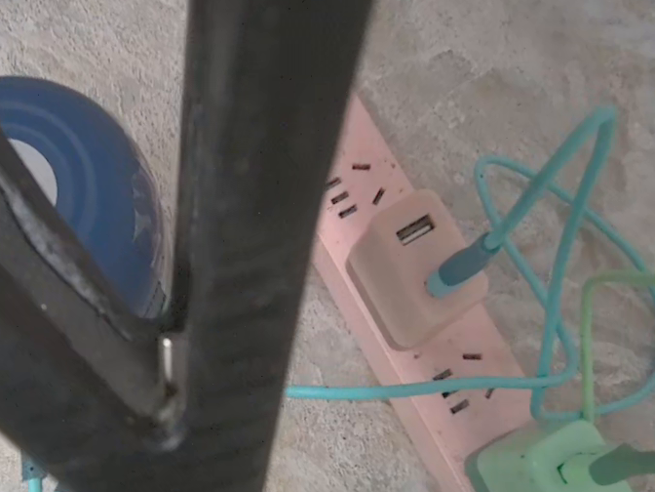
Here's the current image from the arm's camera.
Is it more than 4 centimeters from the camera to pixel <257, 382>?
yep
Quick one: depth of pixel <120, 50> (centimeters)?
32.1 centimeters
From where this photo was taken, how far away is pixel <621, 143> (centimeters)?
36.4 centimeters
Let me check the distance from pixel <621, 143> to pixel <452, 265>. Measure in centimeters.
18.9 centimeters
